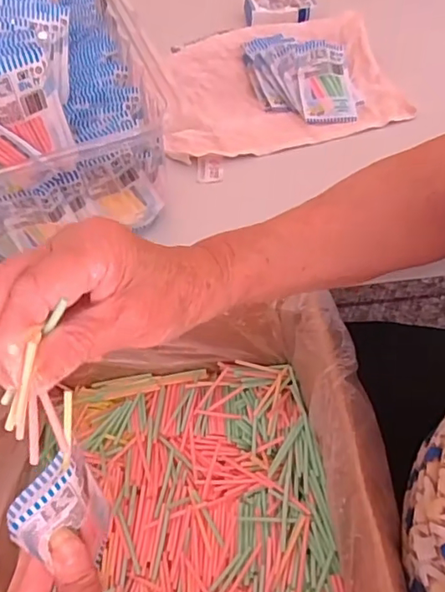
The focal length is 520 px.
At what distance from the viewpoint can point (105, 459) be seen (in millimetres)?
486

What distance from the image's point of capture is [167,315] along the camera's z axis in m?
0.26

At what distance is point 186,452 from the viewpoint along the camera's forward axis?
500mm

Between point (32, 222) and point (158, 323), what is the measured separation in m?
0.27

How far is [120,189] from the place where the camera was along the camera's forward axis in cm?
47.2

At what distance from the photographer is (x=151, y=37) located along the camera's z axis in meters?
1.44

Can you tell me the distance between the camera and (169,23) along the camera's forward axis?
143.3cm

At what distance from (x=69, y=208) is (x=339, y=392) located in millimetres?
281

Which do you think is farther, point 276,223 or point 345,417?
point 345,417

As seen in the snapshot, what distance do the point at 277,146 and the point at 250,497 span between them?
38.7cm

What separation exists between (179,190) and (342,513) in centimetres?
36.4

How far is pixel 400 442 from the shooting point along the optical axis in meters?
0.59

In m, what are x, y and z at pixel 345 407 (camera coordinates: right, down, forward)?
(0.086, 0.080, 0.381)

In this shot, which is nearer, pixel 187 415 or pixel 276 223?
pixel 276 223

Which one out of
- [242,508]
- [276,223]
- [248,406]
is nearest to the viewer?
[276,223]

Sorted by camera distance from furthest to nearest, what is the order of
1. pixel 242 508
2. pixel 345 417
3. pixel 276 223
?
pixel 242 508 > pixel 345 417 > pixel 276 223

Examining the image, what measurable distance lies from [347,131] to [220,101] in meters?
0.17

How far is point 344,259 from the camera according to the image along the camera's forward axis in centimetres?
32.8

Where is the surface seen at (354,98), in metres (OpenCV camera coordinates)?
(0.159, -0.246, 0.654)

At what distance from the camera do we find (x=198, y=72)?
0.67 meters

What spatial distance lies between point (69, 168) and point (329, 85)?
359 mm

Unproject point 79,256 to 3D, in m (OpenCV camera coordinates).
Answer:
(-0.066, -0.018, 0.234)
